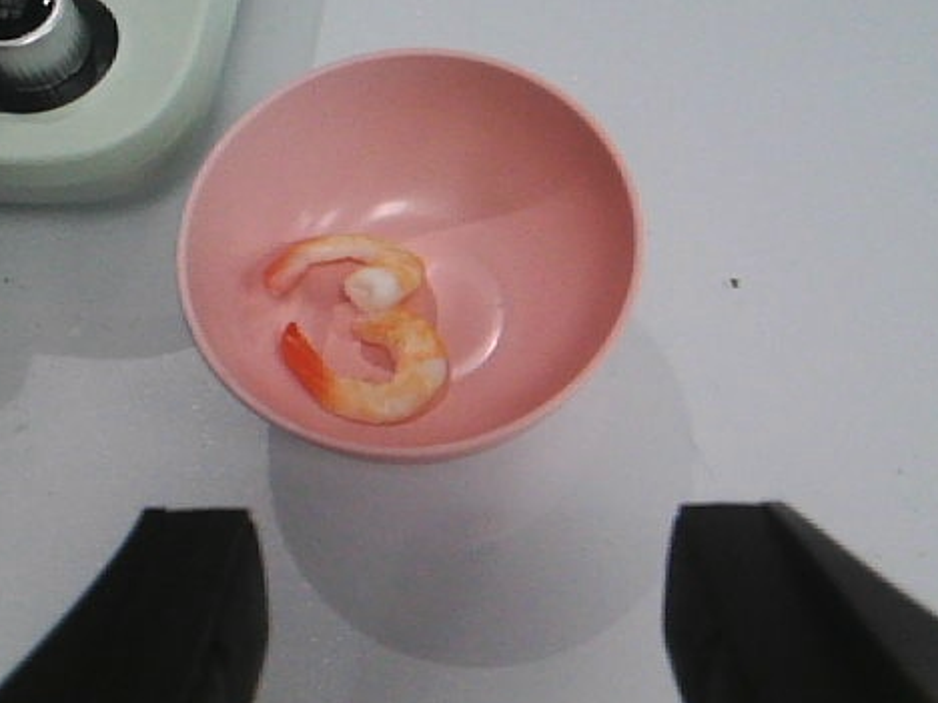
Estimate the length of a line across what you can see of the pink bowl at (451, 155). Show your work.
Actual size: about 13.3 cm
Opposite edges: (179, 255), (640, 255)
Size in the image = 640 - 179 = 461 px
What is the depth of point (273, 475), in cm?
31.9
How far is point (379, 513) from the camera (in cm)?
31.2
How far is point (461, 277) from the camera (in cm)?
33.7
